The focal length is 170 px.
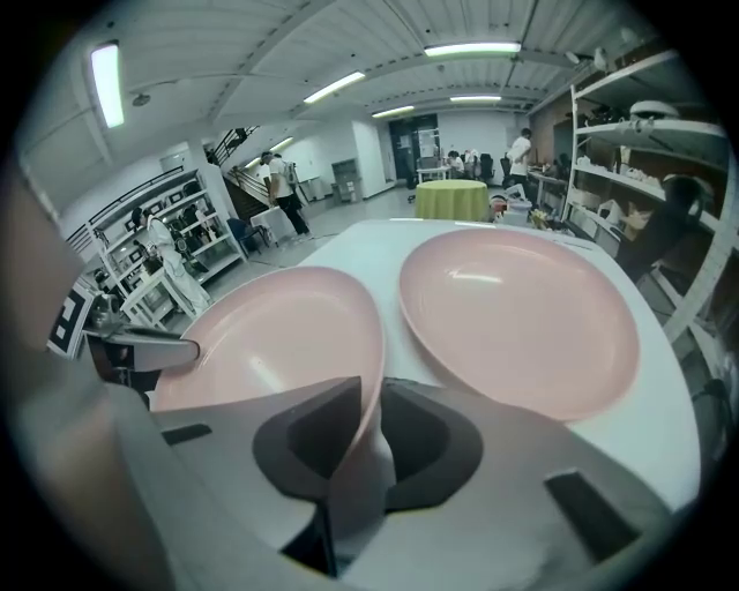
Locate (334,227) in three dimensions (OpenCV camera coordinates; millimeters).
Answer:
(-715, -1232, 3271)

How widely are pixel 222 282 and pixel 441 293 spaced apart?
3.377m

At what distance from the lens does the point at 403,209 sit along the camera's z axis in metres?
3.528

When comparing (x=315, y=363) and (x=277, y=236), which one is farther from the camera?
(x=277, y=236)

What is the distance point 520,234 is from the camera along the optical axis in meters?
0.203

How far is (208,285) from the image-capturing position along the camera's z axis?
243.4cm

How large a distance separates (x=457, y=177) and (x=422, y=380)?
17.860 ft

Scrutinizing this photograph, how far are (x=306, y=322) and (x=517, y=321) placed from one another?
0.206 meters

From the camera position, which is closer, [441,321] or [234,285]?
[441,321]

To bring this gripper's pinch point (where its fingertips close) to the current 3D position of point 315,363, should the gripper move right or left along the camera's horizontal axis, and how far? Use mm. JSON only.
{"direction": "left", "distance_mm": 40}

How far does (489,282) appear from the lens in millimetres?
184

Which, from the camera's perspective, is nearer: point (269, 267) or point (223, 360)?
point (223, 360)

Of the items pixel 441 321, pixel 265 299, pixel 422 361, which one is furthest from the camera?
pixel 265 299

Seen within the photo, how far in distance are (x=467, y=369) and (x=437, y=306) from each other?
72 mm

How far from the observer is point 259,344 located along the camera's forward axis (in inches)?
6.11

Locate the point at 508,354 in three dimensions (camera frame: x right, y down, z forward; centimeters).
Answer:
(11.3, 5.3, 11.6)

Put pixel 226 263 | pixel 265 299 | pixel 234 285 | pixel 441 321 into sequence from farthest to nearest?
1. pixel 226 263
2. pixel 234 285
3. pixel 265 299
4. pixel 441 321

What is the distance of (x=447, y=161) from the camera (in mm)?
3642

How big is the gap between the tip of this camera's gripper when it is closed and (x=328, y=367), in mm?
40

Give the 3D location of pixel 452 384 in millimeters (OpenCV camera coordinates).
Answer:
(58, 68, 109)

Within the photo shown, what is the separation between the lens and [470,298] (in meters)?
0.173

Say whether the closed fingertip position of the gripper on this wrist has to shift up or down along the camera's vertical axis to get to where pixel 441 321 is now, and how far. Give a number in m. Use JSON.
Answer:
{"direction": "up", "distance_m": 0.024}

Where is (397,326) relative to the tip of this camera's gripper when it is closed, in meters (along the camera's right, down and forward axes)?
(0.033, -0.019, 0.058)

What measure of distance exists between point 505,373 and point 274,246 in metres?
3.778

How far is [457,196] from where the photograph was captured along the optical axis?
1.117 meters

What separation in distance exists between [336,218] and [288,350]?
13.601 ft

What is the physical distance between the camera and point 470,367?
11.6 centimetres
